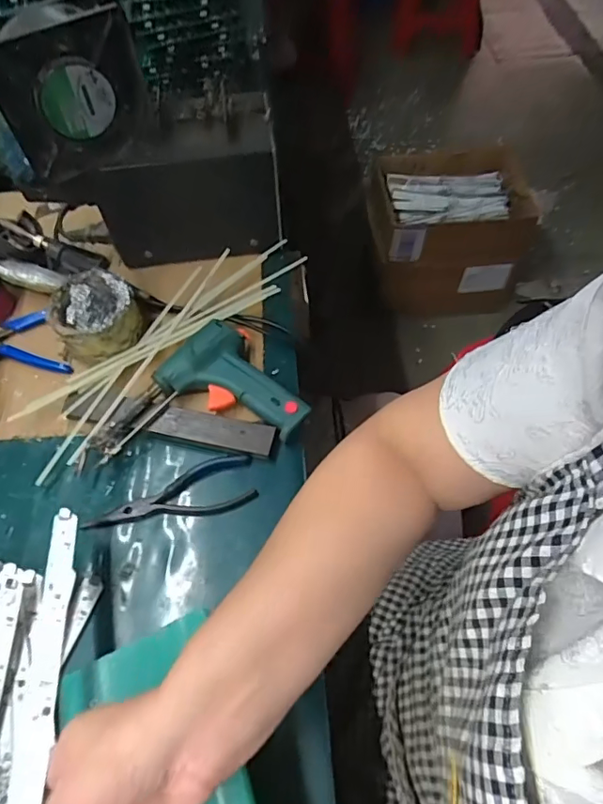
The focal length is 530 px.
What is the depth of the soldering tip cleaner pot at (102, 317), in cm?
53.8
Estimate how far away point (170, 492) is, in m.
0.477
